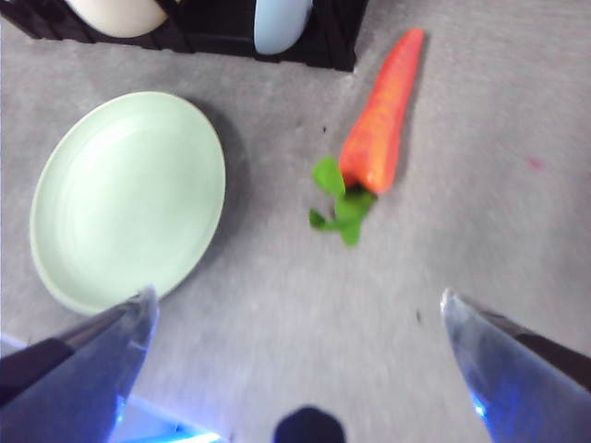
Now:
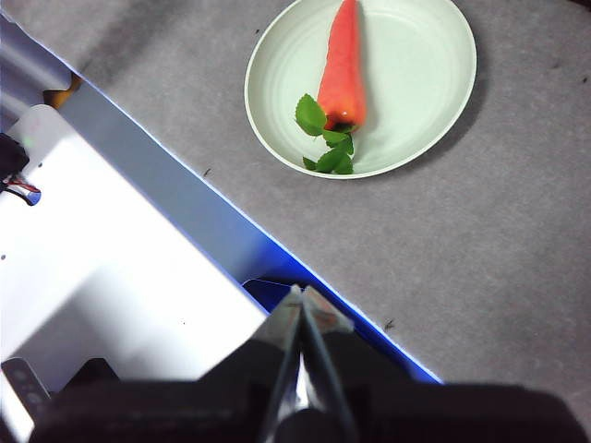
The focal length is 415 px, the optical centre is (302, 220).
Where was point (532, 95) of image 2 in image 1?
[287, 159]
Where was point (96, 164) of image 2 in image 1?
out of view
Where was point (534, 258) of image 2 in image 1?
[334, 313]
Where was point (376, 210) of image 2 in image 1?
[192, 319]
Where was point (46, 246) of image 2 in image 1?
out of view
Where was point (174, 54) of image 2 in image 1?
out of view
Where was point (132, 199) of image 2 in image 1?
out of view
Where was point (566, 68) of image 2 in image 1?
[306, 124]
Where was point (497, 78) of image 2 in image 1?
[255, 154]
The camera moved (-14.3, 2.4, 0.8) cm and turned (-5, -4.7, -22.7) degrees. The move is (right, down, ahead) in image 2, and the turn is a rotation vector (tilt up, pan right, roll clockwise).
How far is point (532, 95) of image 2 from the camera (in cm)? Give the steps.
In image 1: (287, 159)
Lens distortion: small
Corrected for the turn = (287, 159) rotated by (5, 4.7, 22.7) degrees = (353, 128)
Shift in x = 353 − 532 = -179 px
Pixels from centre = 353 − 302 = 51 px
Depth = (focal length × move right − pixels from centre × move ahead) ÷ shift = (415 × (-14.3) − 51 × 0.8) ÷ (-179) = (-5934.5 − 40.8) ÷ (-179) = -5975.3 ÷ (-179) = 33.4 cm
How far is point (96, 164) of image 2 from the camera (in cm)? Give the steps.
In image 1: out of view, so can't triangulate
Estimated depth ≈ 44.9 cm
